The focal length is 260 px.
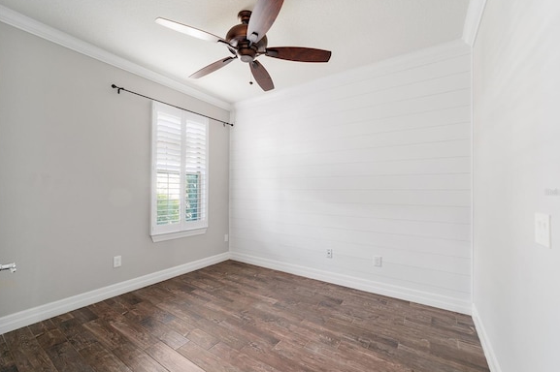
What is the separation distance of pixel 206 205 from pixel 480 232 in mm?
3306

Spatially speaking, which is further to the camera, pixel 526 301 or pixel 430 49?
pixel 430 49

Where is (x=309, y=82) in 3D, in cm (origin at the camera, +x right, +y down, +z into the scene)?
(39, -141, 365)

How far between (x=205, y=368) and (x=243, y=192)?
282 centimetres

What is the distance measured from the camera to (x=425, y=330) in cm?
233

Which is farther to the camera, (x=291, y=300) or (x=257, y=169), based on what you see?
(x=257, y=169)

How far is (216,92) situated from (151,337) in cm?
324

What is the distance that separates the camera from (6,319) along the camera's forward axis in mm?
2085

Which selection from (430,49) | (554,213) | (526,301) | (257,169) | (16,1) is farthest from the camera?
(257,169)

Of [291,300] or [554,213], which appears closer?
[554,213]

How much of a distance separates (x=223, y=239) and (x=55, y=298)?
90.1 inches

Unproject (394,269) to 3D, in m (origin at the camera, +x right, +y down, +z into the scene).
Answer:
(1.28, 0.95, 3.01)

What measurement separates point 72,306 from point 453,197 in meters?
3.95

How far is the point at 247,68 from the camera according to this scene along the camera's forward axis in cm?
319

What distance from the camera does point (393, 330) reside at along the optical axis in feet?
7.62

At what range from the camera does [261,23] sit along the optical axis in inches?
73.7

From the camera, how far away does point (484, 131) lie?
2.14 meters

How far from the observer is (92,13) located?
7.33ft

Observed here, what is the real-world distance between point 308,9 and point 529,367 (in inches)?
106

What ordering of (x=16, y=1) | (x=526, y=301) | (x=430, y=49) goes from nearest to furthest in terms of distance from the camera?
(x=526, y=301) < (x=16, y=1) < (x=430, y=49)

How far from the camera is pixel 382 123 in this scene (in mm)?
3124

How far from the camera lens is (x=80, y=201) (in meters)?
2.59

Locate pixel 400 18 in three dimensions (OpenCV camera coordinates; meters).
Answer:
(1.05, -1.46, 2.39)
